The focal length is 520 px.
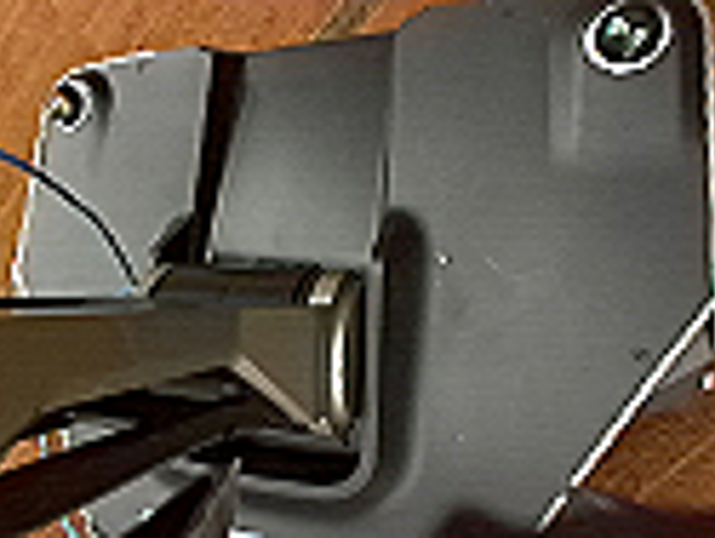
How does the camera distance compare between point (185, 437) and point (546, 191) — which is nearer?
point (185, 437)

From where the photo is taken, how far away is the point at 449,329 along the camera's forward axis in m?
0.405

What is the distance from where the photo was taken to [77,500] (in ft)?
0.585

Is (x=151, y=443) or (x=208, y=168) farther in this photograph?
(x=208, y=168)

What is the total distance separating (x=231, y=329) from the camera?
263 millimetres

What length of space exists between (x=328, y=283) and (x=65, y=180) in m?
0.364

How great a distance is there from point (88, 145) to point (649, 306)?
546 mm

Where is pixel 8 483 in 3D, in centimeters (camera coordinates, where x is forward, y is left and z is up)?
(16.9, 12.0, -7.4)

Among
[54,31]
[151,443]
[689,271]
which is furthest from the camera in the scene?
[54,31]

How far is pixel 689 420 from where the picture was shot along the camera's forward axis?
0.600 metres

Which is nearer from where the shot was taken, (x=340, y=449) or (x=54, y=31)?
(x=340, y=449)

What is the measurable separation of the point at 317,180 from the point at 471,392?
0.778 ft

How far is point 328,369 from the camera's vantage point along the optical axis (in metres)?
0.353

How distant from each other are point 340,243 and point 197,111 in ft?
0.666

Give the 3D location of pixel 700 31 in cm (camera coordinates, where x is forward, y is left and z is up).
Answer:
(38.8, -24.4, 17.0)

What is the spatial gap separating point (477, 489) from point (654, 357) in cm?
15.5

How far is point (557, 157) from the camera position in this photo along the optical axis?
40.8cm

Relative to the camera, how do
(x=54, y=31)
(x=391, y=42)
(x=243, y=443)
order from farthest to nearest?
(x=54, y=31) > (x=391, y=42) > (x=243, y=443)

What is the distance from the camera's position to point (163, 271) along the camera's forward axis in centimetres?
38.5

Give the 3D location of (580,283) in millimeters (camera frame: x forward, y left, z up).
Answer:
(393, -163, -11)

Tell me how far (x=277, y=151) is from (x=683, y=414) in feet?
1.731

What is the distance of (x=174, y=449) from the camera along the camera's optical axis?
233mm

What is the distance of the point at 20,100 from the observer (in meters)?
0.925
